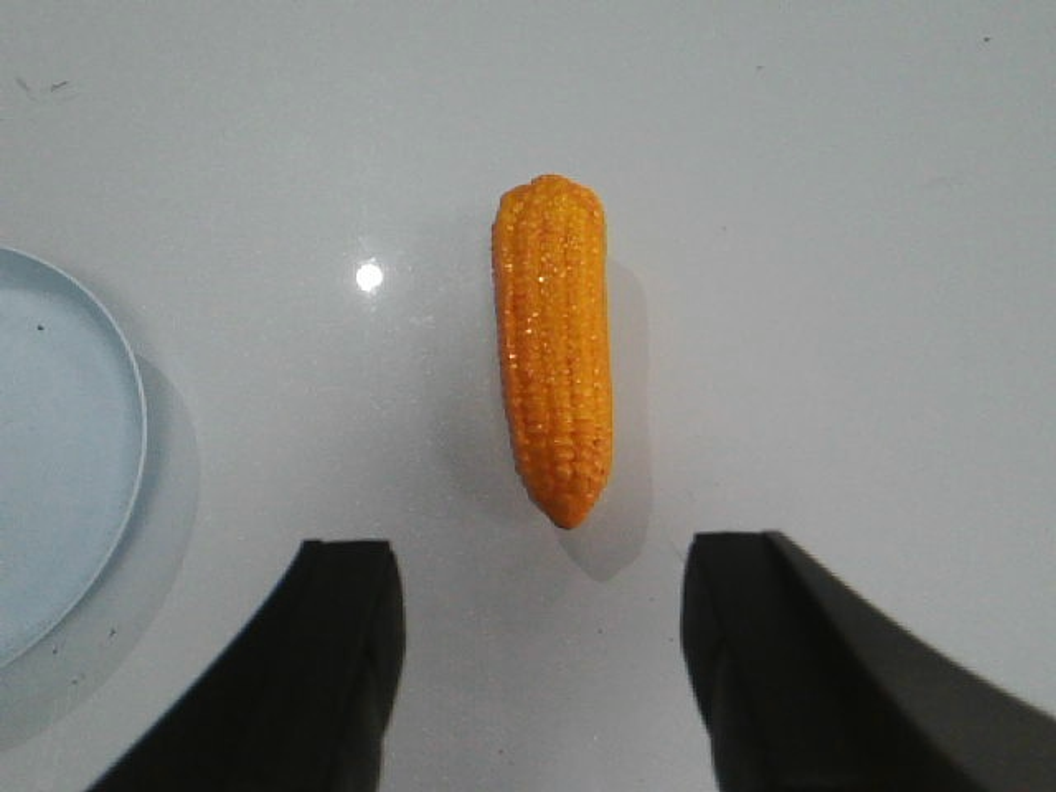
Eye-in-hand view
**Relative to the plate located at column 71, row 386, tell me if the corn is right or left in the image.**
Right.

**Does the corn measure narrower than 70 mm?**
Yes.

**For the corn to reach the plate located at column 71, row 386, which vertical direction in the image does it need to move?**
Down.

